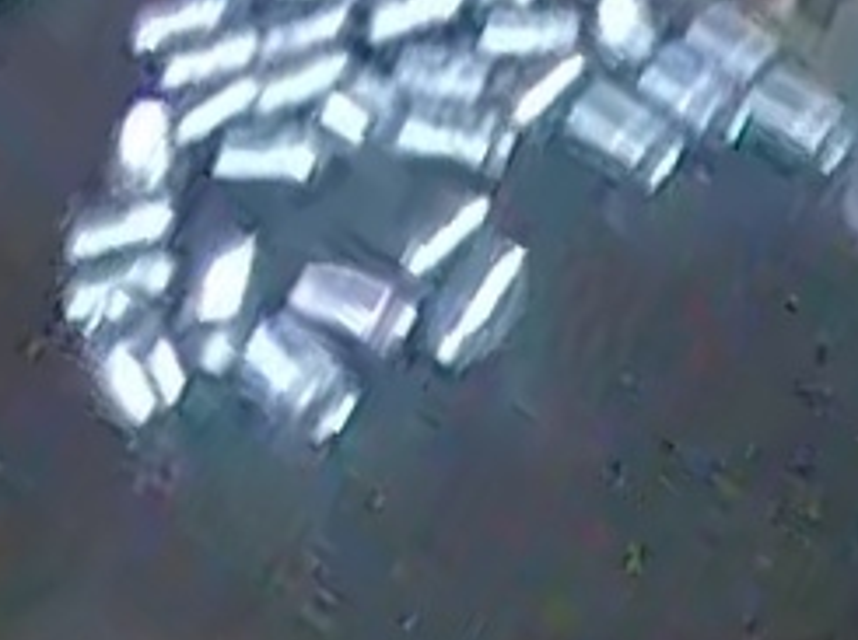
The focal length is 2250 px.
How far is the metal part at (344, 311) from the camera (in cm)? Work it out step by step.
Endpoints: (297, 277), (410, 333)
Physical span ≈ 2.8 cm
Apparent span = sqrt((410 - 297)^2 + (333 - 277)^2) = 126 px
Distance from the camera = focal length * physical span / apparent span = 2250 * 2.8 / 126 = 50.0 cm
